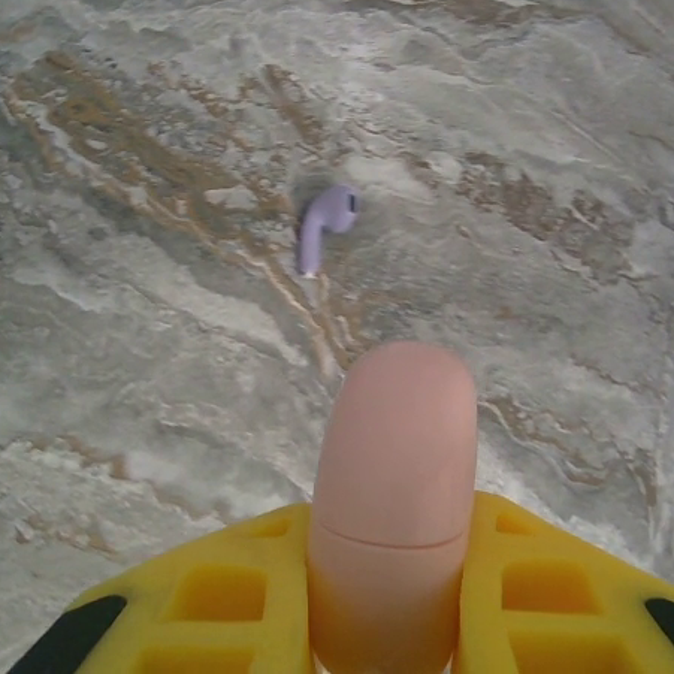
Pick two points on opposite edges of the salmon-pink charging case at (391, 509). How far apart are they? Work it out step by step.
Real size ≈ 1.9 cm
Opposite edges: (312, 502), (470, 517)
Size in the image = √((470 - 312)² + (517 - 502)²) = 159 px
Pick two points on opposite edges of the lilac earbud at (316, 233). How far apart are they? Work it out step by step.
Real size ≈ 2.9 cm
Opposite edges: (297, 258), (351, 189)
Size in the image = √((351 - 297)² + (258 - 189)²) = 88 px
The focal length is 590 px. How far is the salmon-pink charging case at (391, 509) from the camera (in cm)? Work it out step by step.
Depth = focal length · real size / size in the image = 590 · 1.9 / 159 = 7.1 cm
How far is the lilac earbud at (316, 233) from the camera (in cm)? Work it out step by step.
Depth = focal length · real size / size in the image = 590 · 2.9 / 88 = 19.4 cm
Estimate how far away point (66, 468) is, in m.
0.152
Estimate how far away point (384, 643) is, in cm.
6.7
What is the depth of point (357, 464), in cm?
6.9
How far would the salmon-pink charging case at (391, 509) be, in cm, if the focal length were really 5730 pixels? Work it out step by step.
Depth = focal length · real size / size in the image = 5730 · 1.9 / 159 = 68.5 cm
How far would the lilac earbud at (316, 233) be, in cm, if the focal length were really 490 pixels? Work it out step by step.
Depth = focal length · real size / size in the image = 490 · 2.9 / 88 = 16.1 cm
